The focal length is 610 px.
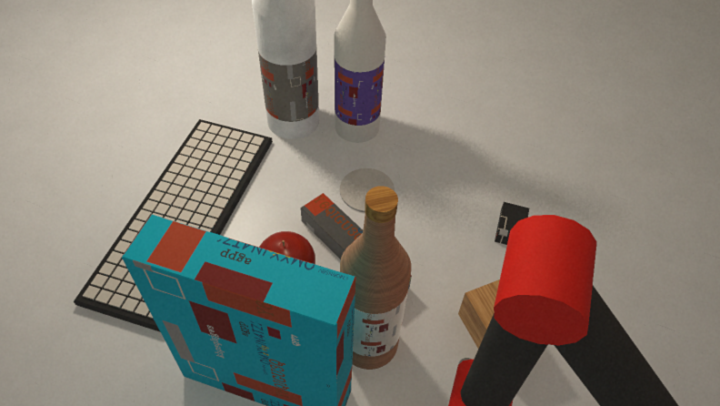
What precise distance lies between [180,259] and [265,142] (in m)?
0.47

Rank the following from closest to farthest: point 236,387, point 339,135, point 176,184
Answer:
point 236,387, point 176,184, point 339,135

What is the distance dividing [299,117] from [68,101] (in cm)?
41.1

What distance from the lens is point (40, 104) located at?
1.04 m

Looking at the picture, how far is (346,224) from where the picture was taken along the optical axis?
861 millimetres

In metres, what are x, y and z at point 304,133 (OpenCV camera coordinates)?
(-0.093, -0.115, 1.003)

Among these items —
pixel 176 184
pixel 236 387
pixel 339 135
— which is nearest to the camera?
pixel 236 387

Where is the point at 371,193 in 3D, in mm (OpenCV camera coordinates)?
(10, -9, 556)

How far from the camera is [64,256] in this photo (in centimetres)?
85.7

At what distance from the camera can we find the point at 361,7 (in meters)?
0.83

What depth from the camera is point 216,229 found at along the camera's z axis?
875 millimetres

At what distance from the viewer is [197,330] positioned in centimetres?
61.7

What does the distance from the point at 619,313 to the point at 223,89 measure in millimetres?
737

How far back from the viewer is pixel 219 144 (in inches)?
38.31

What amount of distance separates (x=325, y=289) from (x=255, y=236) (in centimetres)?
38.3

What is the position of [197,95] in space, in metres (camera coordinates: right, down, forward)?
(-0.284, -0.189, 1.065)

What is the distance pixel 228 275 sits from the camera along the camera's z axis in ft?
1.74

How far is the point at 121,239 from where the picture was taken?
86.0 centimetres

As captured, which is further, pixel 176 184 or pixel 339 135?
pixel 339 135

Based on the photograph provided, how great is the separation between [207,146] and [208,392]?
397 millimetres

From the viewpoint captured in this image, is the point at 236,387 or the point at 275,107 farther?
the point at 275,107

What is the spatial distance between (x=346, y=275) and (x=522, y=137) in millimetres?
595
